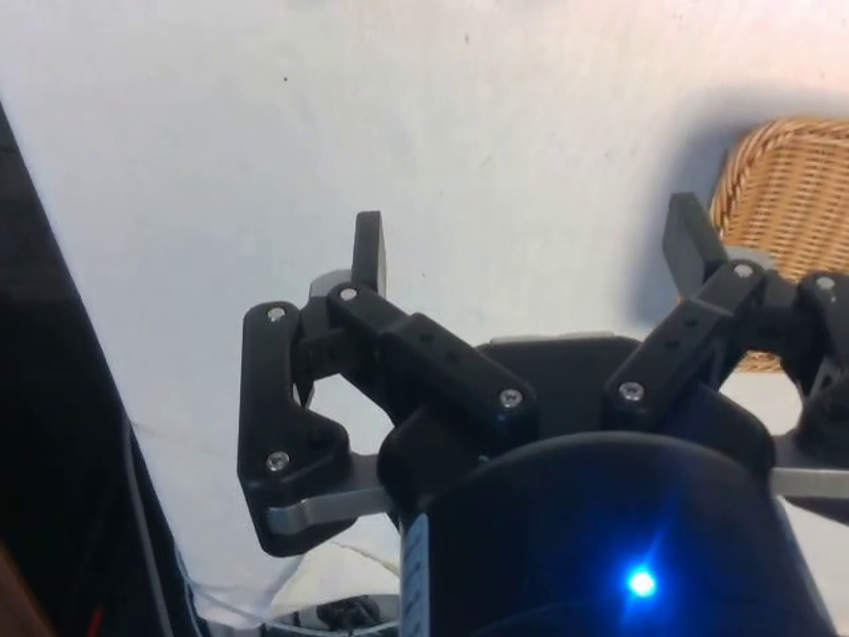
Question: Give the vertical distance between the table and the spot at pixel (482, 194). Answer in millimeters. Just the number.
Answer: 0

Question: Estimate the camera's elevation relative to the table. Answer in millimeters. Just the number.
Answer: 481

